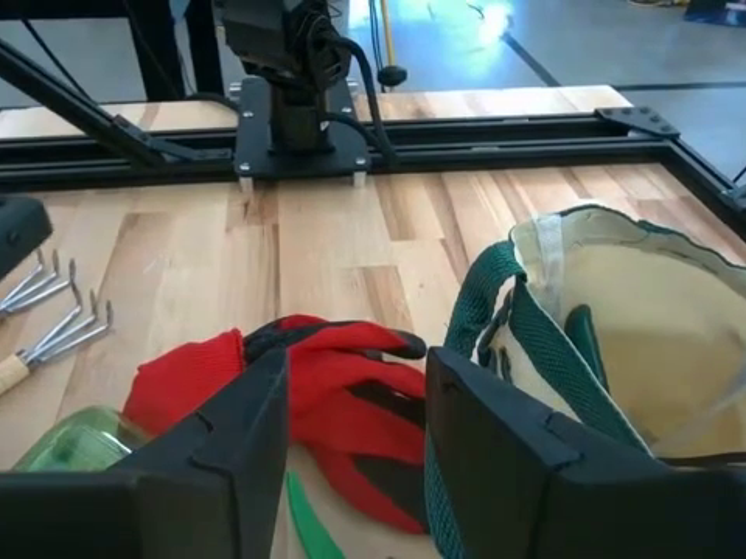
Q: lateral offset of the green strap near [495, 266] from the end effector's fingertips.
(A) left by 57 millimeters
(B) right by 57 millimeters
(B) right by 57 millimeters
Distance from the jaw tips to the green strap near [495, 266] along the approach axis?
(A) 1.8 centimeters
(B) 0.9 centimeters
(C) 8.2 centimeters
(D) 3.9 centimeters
(C) 8.2 centimeters
